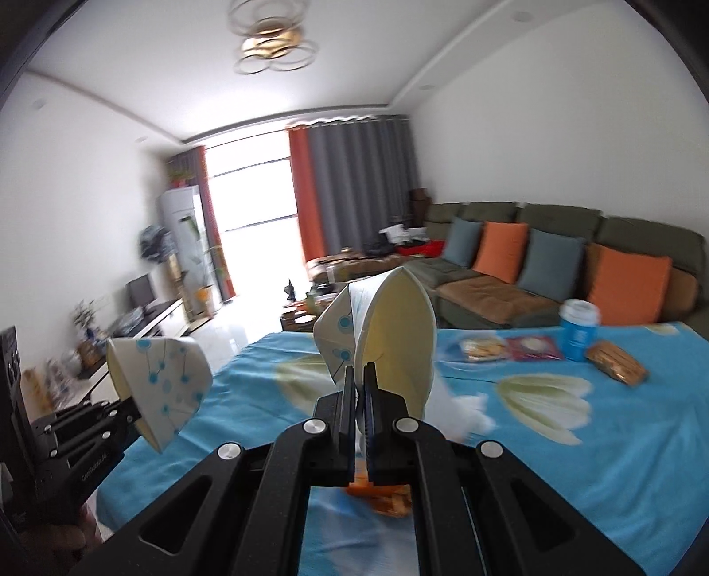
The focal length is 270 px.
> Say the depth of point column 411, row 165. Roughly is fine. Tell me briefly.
Point column 411, row 165 sits 377 centimetres from the camera.
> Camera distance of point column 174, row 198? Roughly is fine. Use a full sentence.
In this image, the depth of point column 174, row 198 is roughly 286 centimetres.
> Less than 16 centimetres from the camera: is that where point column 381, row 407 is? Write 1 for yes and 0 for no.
1
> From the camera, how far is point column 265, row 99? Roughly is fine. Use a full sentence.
Relative to the camera, point column 265, row 99 sits at a depth of 233 centimetres.
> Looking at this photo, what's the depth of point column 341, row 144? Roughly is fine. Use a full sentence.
The distance between the lens and point column 341, row 144 is 351 centimetres.
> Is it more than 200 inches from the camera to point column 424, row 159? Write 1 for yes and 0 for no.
0
